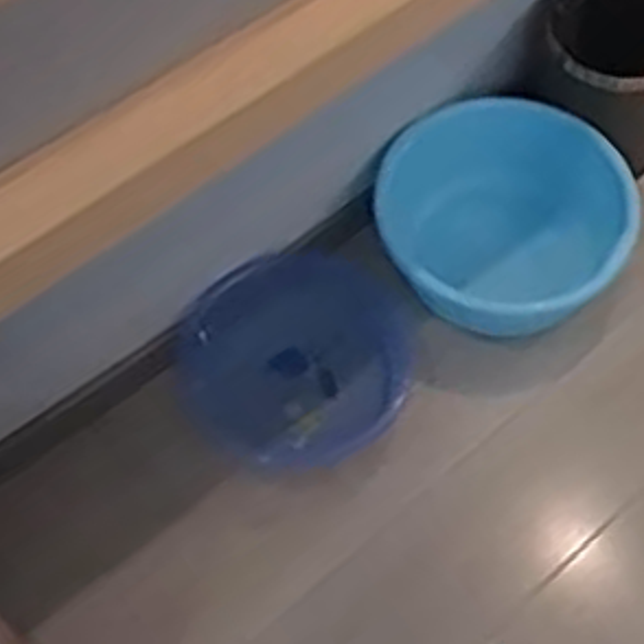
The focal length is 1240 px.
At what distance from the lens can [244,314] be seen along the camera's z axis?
5.839ft

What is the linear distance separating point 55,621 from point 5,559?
0.412 feet

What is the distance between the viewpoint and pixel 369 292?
5.925 ft

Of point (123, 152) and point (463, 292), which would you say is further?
point (463, 292)

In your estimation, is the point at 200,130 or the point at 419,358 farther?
the point at 419,358

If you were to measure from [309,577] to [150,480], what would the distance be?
0.253 meters

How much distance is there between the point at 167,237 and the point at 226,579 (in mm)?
451

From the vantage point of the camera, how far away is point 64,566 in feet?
5.519

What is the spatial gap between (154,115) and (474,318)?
740 millimetres

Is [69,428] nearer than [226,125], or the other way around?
[226,125]

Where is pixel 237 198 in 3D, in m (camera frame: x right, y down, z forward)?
(-0.112, -0.164, 1.653)

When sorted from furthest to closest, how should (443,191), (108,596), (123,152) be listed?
(443,191) → (108,596) → (123,152)

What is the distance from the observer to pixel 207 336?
1763 millimetres

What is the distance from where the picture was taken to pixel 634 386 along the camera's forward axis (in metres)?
1.743

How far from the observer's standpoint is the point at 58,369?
1.687 m

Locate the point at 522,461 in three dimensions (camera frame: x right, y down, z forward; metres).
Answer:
(0.275, 0.190, 1.713)

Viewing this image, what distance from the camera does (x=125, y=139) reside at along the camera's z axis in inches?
45.03

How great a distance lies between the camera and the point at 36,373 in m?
1.670

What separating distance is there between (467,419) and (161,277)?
0.468 m

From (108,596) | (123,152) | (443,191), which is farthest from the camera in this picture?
(443,191)

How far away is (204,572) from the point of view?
5.468ft

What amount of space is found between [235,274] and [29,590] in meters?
0.494

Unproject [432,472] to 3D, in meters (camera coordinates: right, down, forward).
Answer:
(0.151, 0.203, 1.711)
